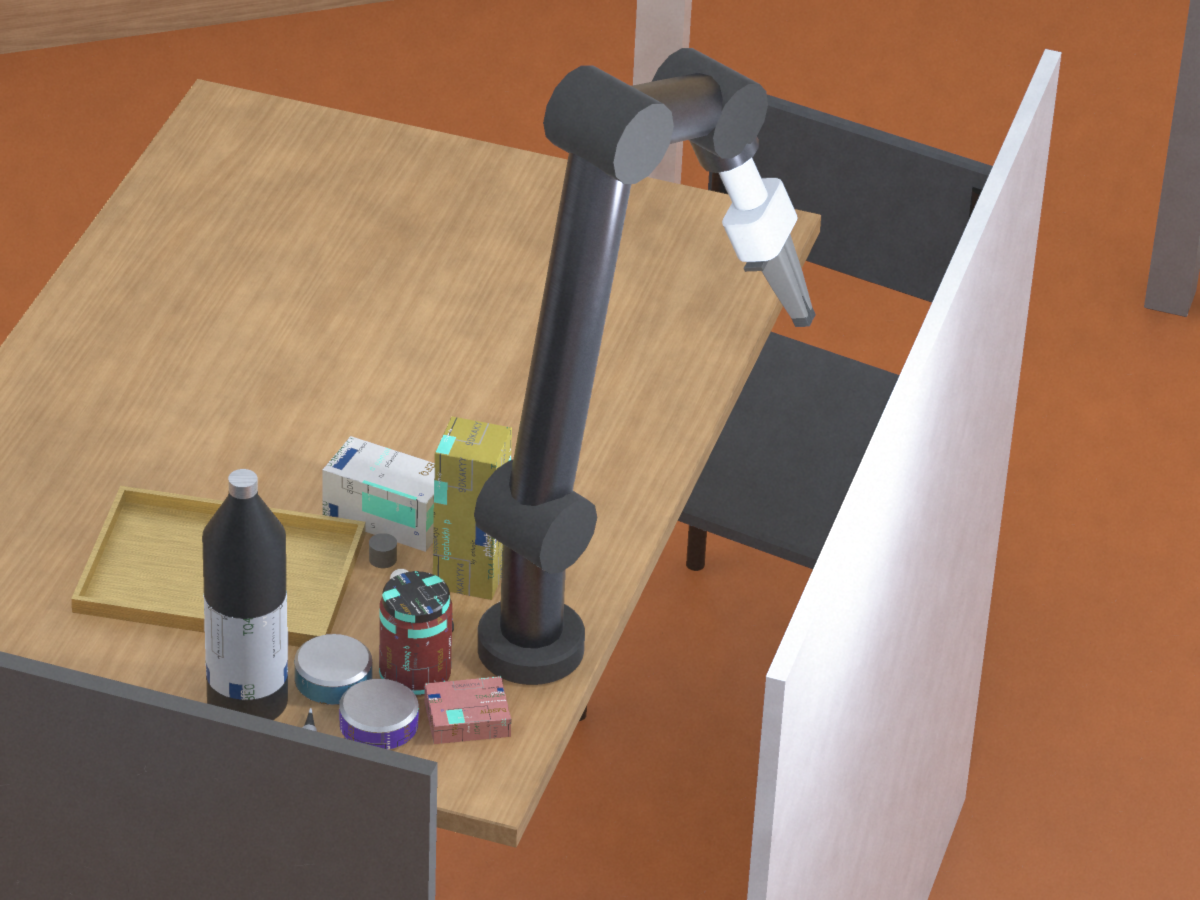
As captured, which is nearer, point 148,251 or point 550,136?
point 550,136

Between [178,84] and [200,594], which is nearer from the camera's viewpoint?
[200,594]

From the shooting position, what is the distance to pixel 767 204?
4570 mm

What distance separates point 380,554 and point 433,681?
22.1cm

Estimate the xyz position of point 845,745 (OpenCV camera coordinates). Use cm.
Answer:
(27.2, 32.7, 457.1)

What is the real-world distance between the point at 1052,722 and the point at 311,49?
2.04m

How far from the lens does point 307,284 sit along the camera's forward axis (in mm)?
5079

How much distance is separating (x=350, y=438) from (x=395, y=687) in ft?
1.27

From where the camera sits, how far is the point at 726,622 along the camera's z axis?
6046 millimetres

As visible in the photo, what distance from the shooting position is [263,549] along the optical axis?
431.1 centimetres

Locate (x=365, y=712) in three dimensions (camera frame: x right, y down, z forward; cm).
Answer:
(-25.2, 28.2, 442.7)

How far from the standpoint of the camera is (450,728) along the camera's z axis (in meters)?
4.43

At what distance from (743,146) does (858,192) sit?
43.74 inches

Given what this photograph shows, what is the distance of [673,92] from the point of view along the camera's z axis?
431.9cm

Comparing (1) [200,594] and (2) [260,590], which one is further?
(1) [200,594]

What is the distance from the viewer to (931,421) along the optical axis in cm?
464.5

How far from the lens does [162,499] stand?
15.498 ft
